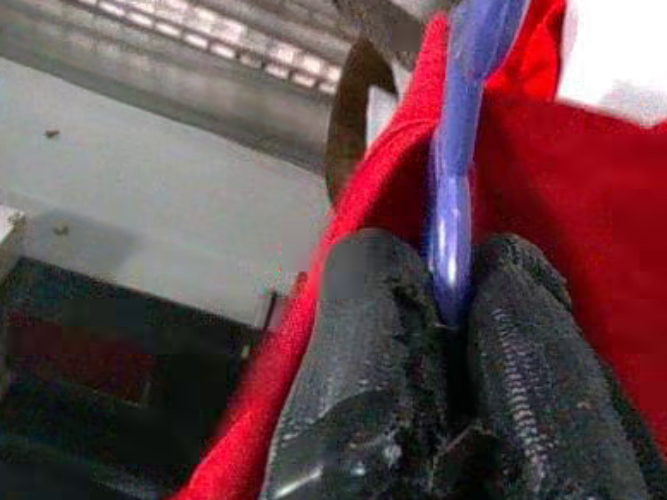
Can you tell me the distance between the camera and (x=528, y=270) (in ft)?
0.271

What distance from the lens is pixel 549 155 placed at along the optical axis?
175 millimetres

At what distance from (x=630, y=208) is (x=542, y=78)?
256 millimetres

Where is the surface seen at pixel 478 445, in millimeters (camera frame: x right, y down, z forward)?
(13, 17, 61)

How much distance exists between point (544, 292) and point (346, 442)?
0.103ft

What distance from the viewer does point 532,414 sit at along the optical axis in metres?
0.062

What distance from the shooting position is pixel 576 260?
0.558 feet

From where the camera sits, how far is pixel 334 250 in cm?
8.6

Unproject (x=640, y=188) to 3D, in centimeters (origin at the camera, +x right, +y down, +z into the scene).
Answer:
(8.7, -1.7, 19.0)

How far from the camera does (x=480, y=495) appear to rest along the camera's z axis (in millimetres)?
61

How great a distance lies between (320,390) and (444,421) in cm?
1.2

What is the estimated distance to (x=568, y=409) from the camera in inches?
2.43

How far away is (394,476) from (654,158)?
17.2 centimetres

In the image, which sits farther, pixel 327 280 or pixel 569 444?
pixel 327 280

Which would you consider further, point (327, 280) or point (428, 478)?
point (327, 280)

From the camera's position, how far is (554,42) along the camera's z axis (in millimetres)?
426

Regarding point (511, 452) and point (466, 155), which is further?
point (466, 155)

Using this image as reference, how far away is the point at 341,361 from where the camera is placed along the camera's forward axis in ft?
0.216

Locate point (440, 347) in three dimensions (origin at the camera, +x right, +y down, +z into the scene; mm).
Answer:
(11, 10, 74)

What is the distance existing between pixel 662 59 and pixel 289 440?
0.915 ft
